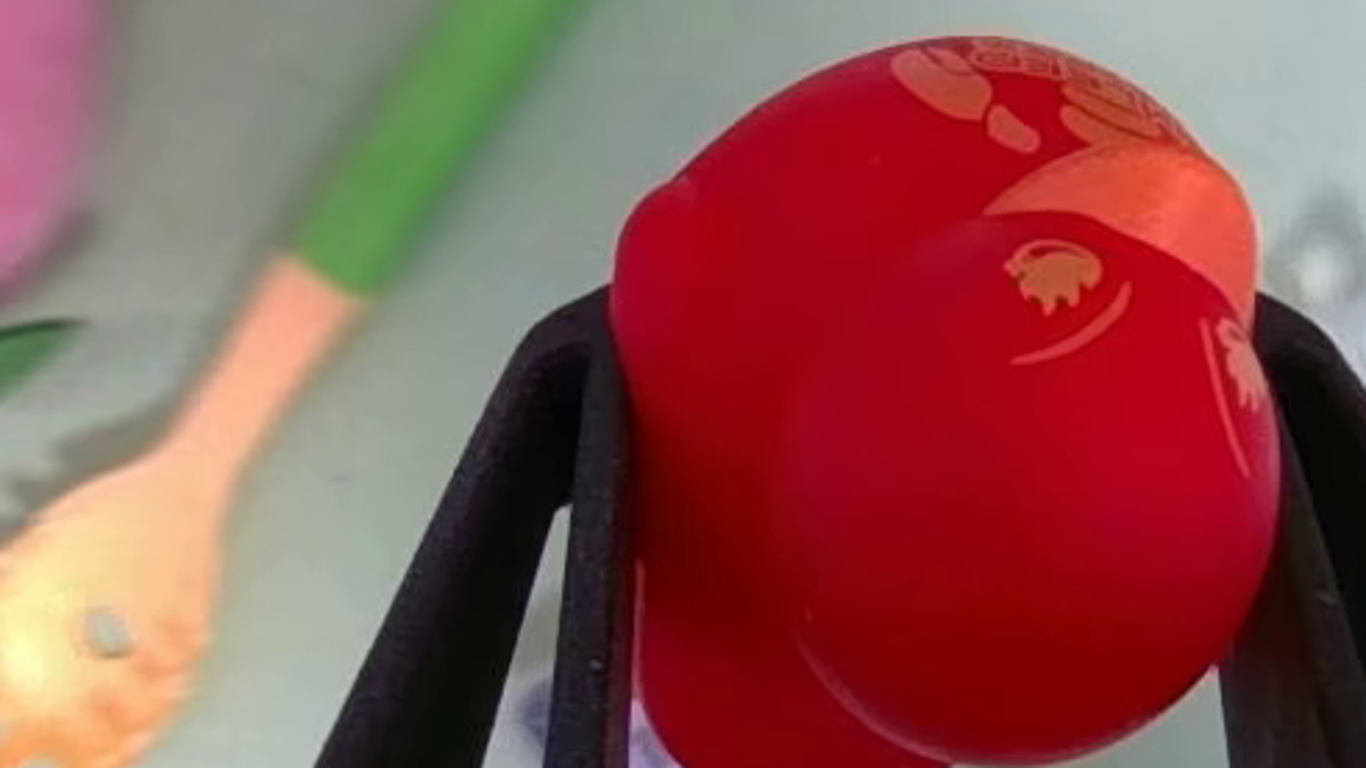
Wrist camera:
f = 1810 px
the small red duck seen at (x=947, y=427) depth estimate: 9 cm
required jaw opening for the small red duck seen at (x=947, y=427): 4 cm
